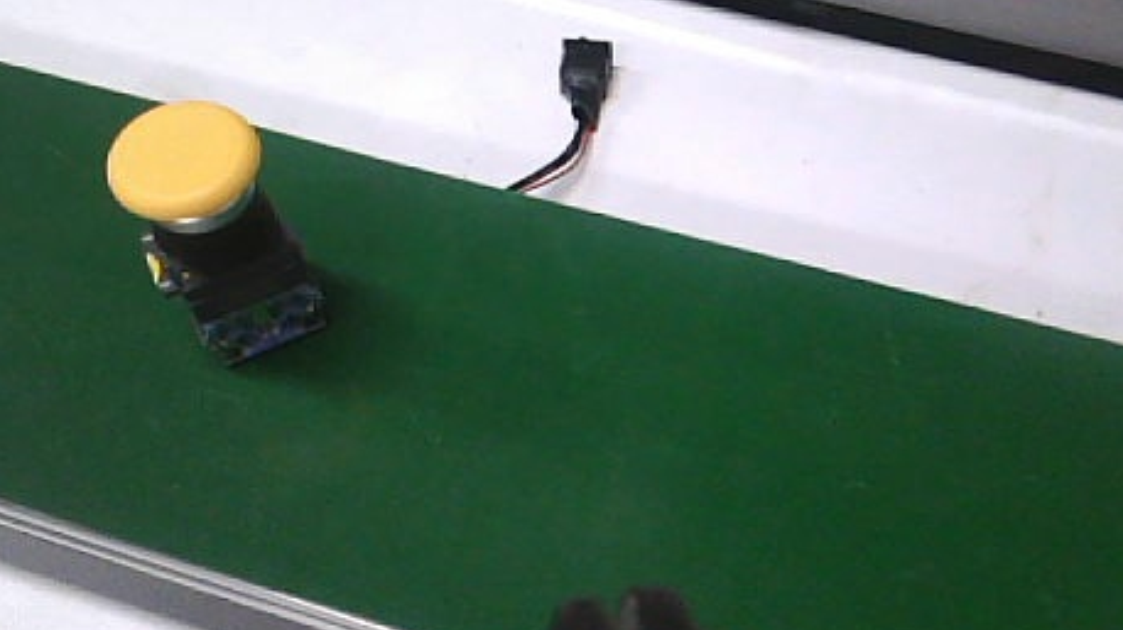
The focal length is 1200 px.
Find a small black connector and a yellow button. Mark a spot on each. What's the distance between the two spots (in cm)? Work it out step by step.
Small black connector: at (584, 57), depth ≈ 49.8 cm
Yellow button: at (187, 158), depth ≈ 30.2 cm
Gap across the image ≈ 12.0 cm
Depth gap = 49.8 - 30.2 = 19.6 cm
Straight-line distance = √(gap across the image² + depth gap²) = √(12.0² + 19.6²) = 23.0 cm
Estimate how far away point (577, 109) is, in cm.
49.0
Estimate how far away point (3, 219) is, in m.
0.390
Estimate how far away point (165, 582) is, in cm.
34.8
